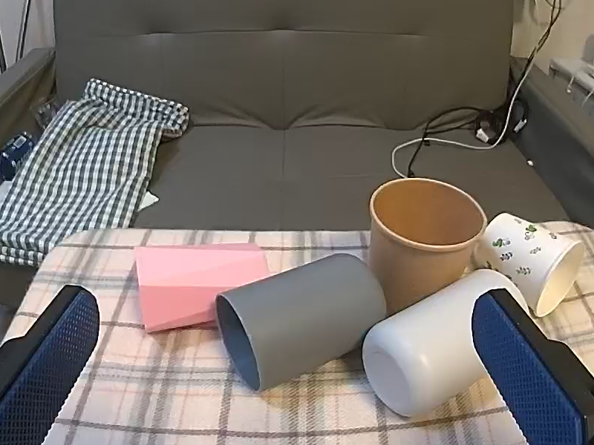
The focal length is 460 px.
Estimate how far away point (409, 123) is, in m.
1.104
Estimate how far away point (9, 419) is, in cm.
6.1
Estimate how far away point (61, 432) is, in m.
0.238
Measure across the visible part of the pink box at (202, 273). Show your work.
Real size ≈ 5.8 cm
Edge pixels: (200, 245), (207, 323)
Apparent size = √((207 - 200)² + (323 - 245)²) = 78 px
